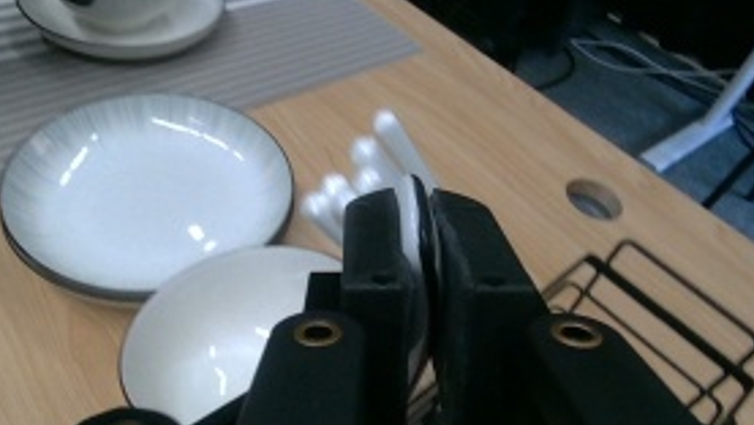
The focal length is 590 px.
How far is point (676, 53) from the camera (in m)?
2.07
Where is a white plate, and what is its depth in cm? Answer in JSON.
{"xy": [148, 183], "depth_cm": 41.1}
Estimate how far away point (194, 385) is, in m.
0.28
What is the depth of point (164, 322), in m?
0.27
